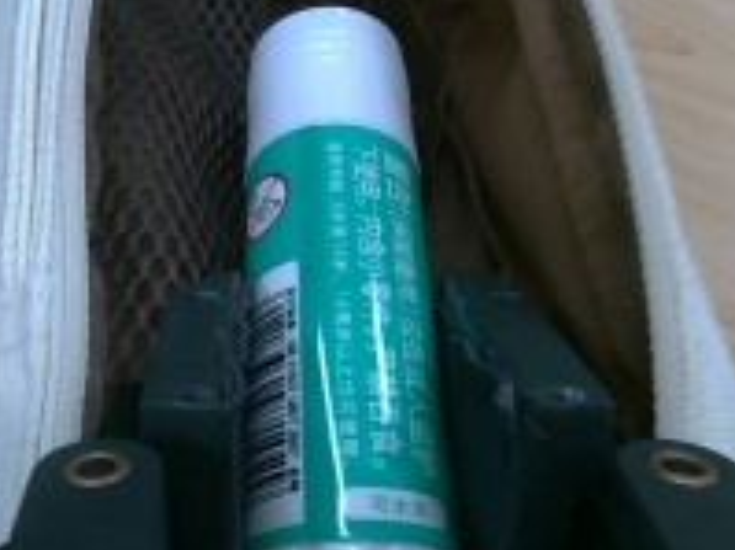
The green-and-white glue stick @ [345, 334] is at a depth of 9.1 cm.
In camera coordinates, the point at [197, 529] has a depth of 7.2 cm.
Checking the point at [722, 164] against the point at [341, 293], the farther from the camera turns out to be the point at [722, 164].
Along the camera's viewing axis, the point at [275, 374] is 9.0 cm out.
